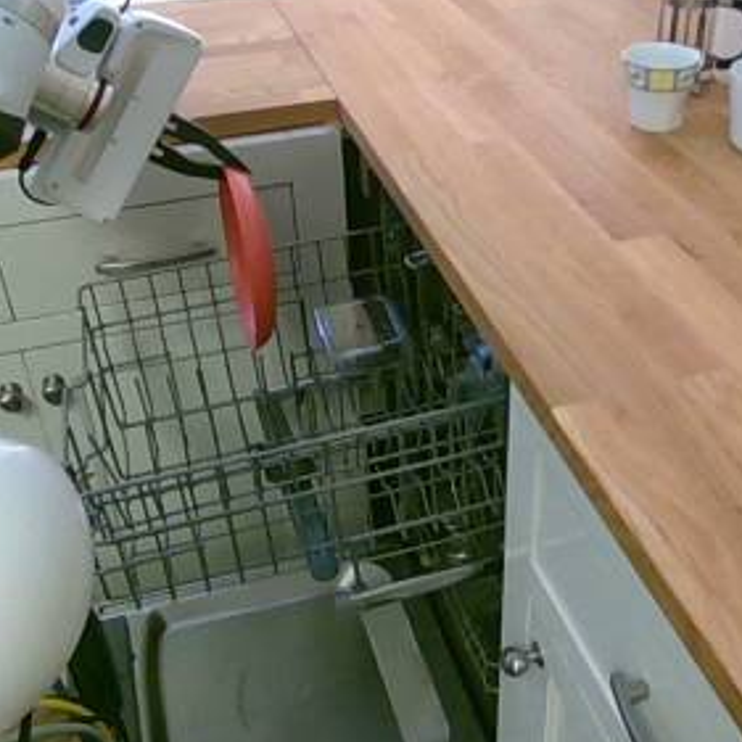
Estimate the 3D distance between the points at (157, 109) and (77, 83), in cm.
8.1
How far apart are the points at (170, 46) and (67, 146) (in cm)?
13.1
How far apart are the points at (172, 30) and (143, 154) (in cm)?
12.2
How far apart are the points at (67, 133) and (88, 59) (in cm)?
7.5
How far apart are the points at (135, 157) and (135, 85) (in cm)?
6.7
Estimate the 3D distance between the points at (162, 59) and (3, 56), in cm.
19.0
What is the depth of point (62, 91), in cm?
88.5
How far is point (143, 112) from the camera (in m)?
0.95
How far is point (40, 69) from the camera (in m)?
0.80
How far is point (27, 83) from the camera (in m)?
0.79
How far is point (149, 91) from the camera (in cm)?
94.4
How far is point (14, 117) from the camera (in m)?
0.78
